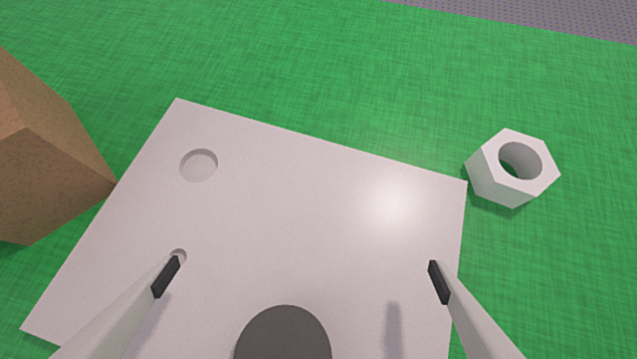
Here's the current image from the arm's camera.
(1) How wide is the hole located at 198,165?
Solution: approx. 23 mm
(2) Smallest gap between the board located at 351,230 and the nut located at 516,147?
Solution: approx. 9 mm
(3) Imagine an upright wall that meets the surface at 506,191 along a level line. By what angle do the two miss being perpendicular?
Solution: approx. 89°
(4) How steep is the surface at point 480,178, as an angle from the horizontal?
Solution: approx. 90°
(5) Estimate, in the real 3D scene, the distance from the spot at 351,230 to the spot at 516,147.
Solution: approx. 113 mm
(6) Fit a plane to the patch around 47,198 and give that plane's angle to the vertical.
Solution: approx. 0°
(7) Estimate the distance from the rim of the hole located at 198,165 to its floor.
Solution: approx. 5 mm
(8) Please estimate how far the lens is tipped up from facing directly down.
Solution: approx. 24°
